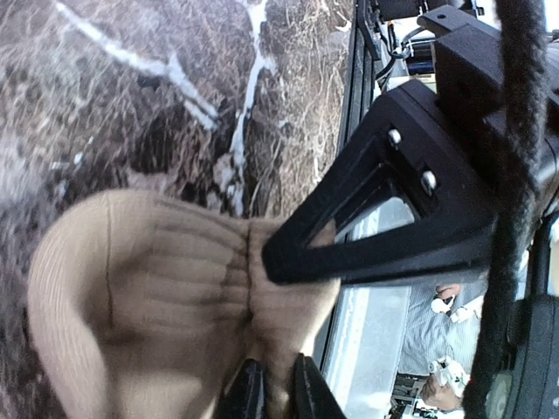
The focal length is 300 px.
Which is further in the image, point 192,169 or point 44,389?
point 192,169

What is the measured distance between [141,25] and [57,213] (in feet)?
0.205

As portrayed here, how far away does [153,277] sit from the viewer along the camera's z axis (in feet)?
0.242

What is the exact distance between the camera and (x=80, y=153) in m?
0.065

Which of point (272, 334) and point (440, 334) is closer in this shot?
point (272, 334)

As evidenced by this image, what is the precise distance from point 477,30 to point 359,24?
277 mm

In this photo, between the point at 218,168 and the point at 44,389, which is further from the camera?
the point at 218,168

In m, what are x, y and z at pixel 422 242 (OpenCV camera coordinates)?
(0.041, 0.009, 0.075)

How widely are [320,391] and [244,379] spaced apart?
21 millimetres

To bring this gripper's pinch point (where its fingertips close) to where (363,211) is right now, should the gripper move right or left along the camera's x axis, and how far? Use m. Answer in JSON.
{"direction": "right", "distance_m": 0.034}

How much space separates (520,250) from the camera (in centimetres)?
5.6

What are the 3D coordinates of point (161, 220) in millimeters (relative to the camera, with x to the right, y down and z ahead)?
(-29, 2, 75)

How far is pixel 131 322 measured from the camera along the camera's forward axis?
0.215ft

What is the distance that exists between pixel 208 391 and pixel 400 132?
10.1 centimetres

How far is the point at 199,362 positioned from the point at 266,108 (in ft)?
0.363

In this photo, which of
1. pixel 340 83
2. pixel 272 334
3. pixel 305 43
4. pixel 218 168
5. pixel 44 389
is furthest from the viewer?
pixel 340 83

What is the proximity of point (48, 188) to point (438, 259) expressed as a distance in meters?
0.105

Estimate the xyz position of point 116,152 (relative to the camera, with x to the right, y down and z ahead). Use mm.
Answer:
(-43, -16, 75)

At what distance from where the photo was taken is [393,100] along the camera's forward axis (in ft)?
0.297

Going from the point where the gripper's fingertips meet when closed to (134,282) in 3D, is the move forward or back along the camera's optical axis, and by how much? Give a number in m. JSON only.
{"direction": "back", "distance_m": 0.022}

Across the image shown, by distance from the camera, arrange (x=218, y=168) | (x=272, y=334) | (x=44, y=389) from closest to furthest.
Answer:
(x=44, y=389), (x=272, y=334), (x=218, y=168)

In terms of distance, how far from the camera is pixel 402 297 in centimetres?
47.9

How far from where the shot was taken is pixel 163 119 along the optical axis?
8.8 centimetres

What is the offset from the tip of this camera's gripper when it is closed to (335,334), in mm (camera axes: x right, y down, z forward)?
(46, 43, 123)

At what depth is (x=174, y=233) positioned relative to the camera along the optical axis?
0.079m

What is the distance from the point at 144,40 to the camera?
0.078 meters

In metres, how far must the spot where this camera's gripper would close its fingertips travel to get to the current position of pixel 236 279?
0.033
